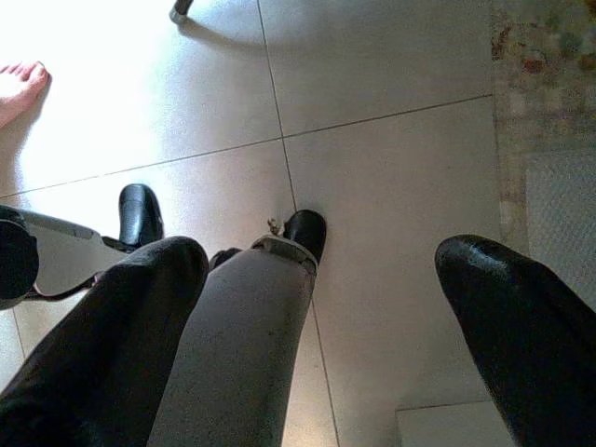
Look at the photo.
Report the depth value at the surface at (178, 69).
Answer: 613 mm.
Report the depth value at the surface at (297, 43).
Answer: 587 mm.
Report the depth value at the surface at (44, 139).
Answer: 651 mm.
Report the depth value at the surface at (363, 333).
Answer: 629 mm.
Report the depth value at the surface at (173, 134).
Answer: 624 mm.
